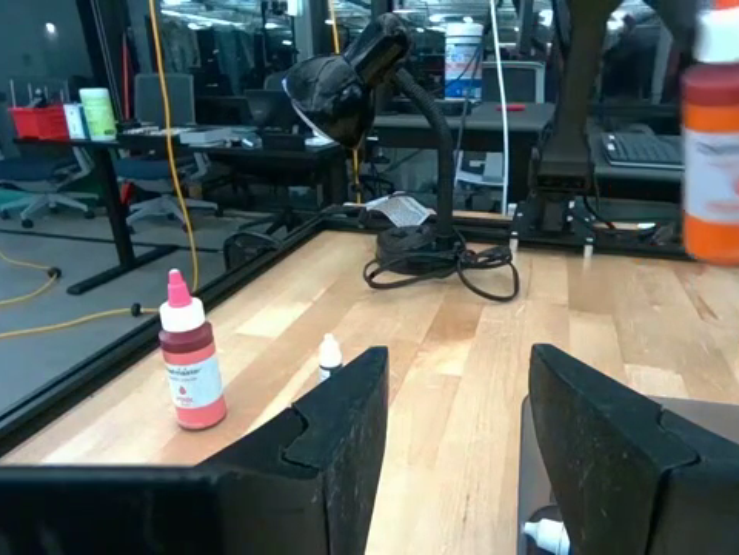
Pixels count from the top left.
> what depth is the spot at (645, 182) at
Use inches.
36.8
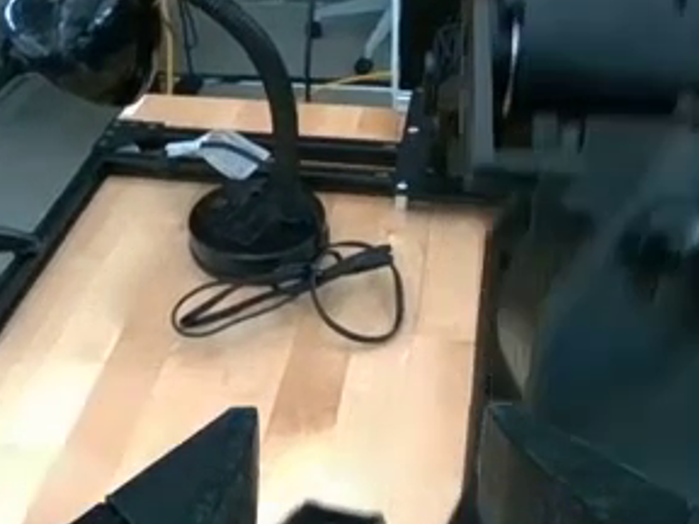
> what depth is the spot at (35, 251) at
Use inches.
27.1
